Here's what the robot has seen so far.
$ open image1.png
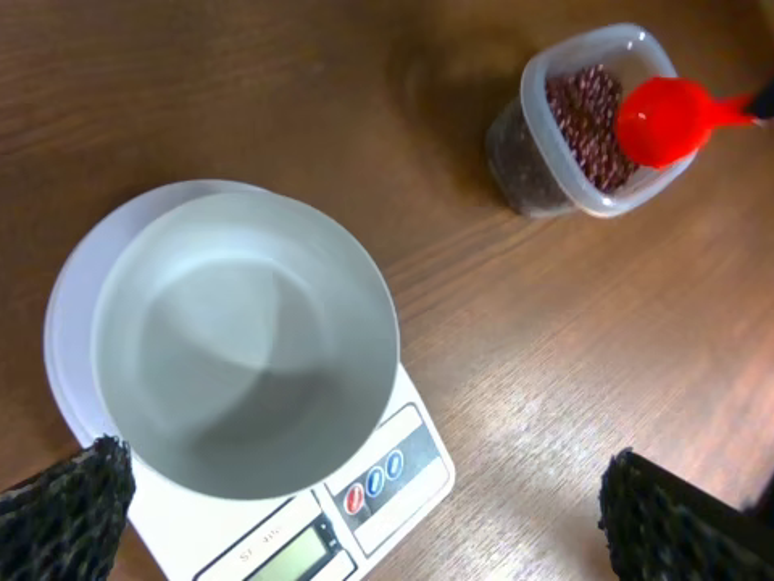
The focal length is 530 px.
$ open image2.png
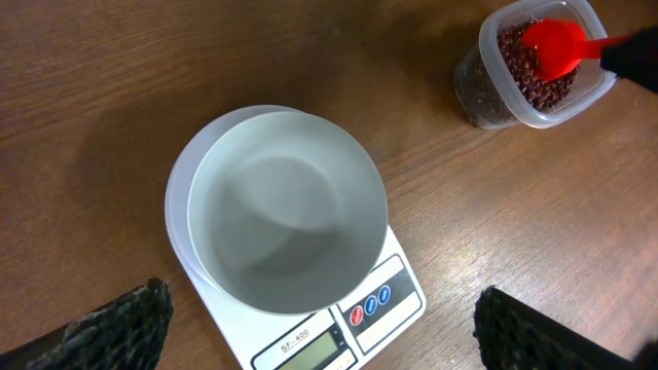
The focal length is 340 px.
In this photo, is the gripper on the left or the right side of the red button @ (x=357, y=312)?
left
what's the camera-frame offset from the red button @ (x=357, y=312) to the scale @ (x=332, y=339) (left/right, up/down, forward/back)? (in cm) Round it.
left by 2; down by 2; back by 1
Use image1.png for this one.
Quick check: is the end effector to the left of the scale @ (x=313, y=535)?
No.
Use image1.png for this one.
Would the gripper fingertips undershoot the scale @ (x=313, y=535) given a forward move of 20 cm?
No.
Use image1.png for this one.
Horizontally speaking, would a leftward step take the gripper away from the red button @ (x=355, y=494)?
No.
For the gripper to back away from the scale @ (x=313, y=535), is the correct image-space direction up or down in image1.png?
up
